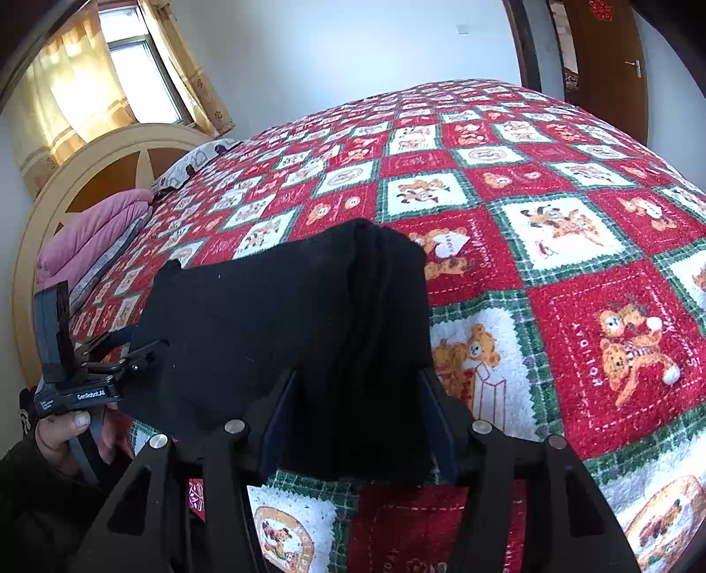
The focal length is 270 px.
Measured in 3D, the distance from the surface at <512, 374> to the surface at <570, 262> is 8.1 cm.
Measured in 3D, the distance from the surface at <257, 496> to the surface at <489, 363> is 14.3 cm.
Measured in 3D, the distance from the surface at <241, 184> to the surface at <523, 174> is 55.6 cm.
By my estimate, the surface at <174, 387> is 15.7 cm from the camera.
Seen from the camera, the surface at <257, 496> lies at a depth of 11.7 cm.
The camera sees the surface at <512, 374> at a depth of 10.3 cm.
